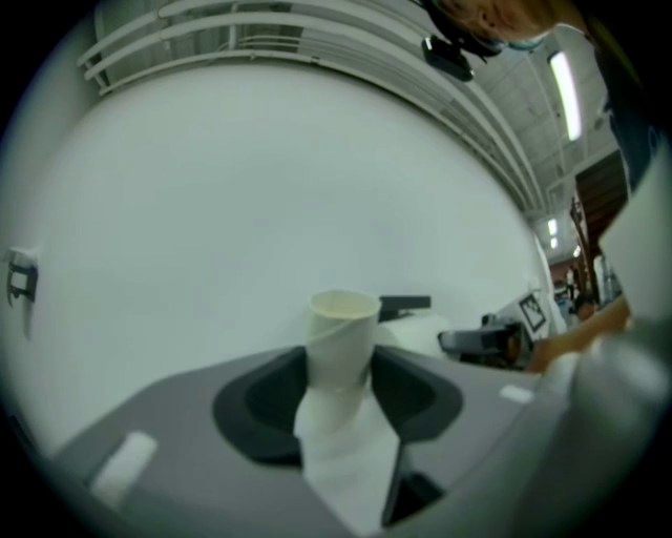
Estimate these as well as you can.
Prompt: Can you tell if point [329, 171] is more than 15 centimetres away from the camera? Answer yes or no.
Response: yes

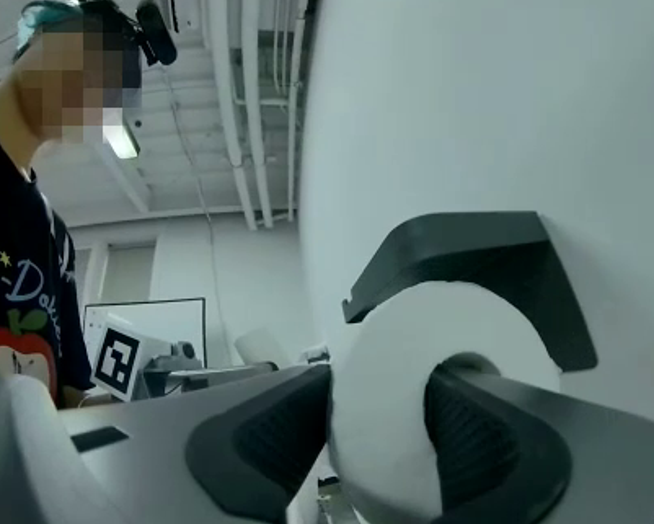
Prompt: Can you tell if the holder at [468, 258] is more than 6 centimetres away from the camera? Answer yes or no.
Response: yes

